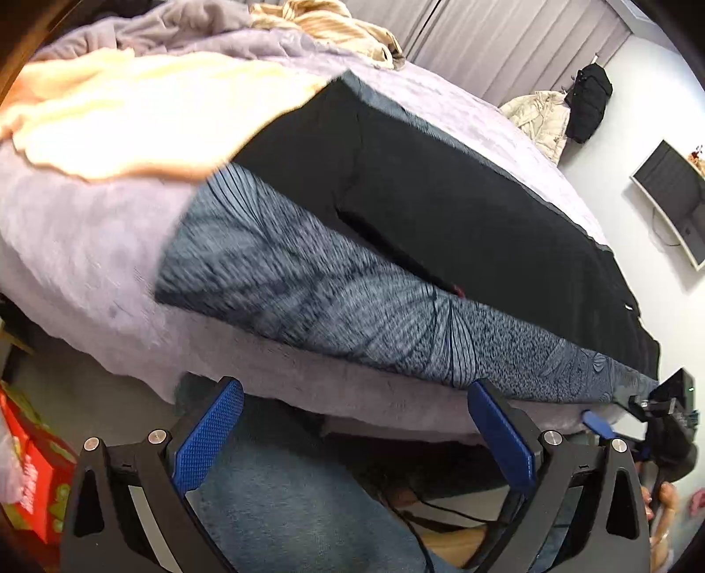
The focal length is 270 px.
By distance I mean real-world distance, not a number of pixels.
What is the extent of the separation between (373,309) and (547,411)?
175 millimetres

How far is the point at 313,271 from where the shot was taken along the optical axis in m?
0.096

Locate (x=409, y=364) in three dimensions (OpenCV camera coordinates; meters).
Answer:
(0.022, 0.026, 0.106)

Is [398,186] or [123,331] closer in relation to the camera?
[123,331]

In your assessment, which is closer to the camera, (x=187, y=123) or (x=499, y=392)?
(x=499, y=392)

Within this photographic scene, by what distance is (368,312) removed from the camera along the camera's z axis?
10.1 centimetres

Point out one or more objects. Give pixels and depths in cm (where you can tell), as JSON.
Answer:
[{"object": "cream blanket", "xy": [132, 115]}, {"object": "pants", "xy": [397, 247], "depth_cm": 14.6}, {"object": "bed", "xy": [79, 247]}]

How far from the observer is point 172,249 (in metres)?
0.073

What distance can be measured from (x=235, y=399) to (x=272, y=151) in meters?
0.119

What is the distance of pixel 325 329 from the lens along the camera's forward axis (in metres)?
0.093

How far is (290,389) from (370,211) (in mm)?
107

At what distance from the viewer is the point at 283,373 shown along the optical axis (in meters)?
0.128

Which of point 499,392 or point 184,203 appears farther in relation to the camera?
point 184,203

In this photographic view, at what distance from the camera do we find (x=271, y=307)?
87 mm

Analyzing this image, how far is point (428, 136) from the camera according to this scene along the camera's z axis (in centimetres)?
29.9

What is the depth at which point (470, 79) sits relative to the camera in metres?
1.373

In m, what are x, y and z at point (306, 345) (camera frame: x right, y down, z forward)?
(-0.016, 0.016, 0.093)

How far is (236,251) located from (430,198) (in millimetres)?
146
